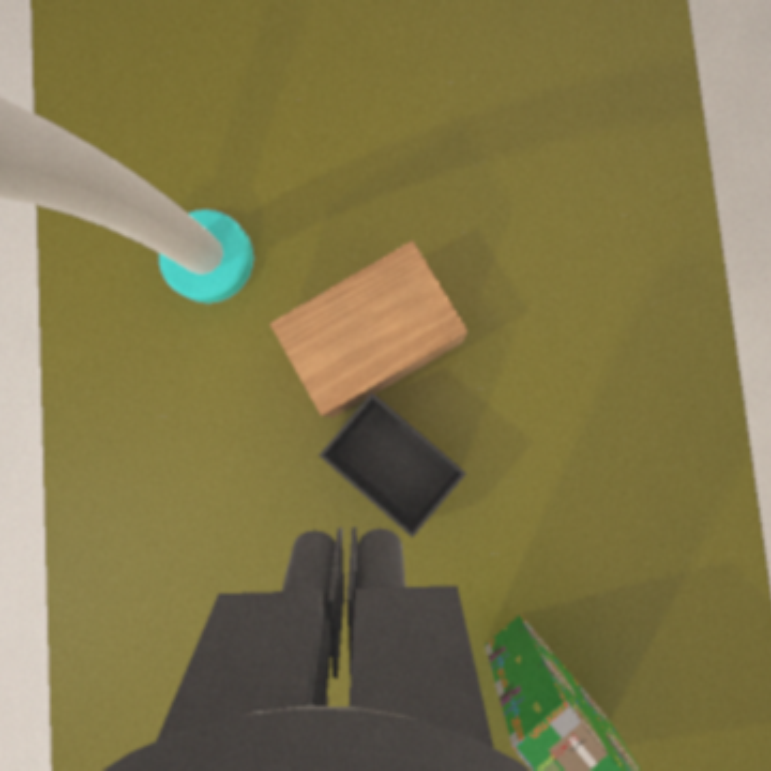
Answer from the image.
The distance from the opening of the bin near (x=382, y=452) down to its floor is 62 mm.
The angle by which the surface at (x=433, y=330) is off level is 0 degrees.
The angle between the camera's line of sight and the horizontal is 84 degrees.
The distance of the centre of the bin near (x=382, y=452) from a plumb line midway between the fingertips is 11 mm.
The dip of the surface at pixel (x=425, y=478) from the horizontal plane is 0 degrees.
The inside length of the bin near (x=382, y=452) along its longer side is 100 mm.
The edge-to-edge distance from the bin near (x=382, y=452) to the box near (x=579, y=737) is 126 mm.
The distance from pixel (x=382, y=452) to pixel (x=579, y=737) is 274 mm.
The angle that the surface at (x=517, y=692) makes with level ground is 90 degrees.
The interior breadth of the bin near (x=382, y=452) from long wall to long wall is 65 mm.
